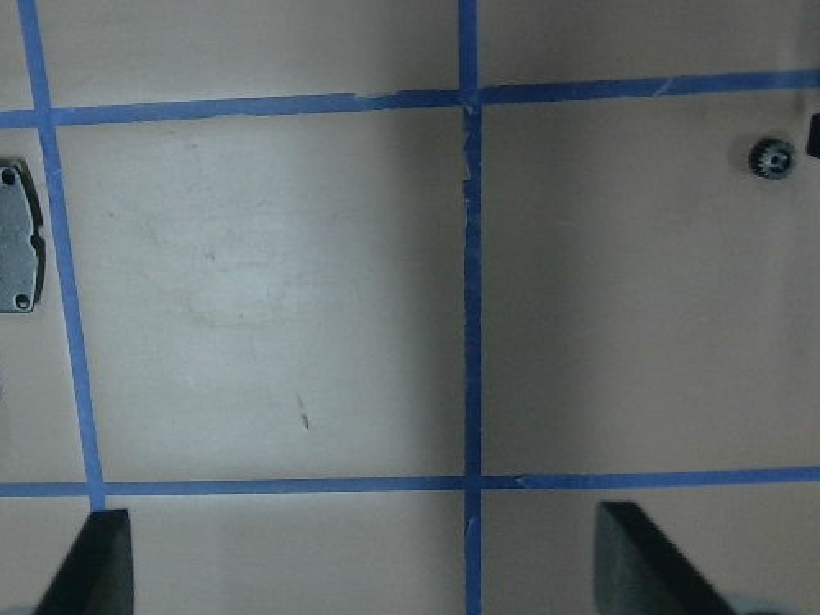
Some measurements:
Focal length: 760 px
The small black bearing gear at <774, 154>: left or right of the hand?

right

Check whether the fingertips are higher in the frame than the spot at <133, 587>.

yes

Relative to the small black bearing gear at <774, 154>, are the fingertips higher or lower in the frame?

lower

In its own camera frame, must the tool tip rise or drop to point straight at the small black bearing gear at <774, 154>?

up

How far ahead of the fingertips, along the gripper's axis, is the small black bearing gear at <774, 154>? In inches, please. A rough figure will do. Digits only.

10

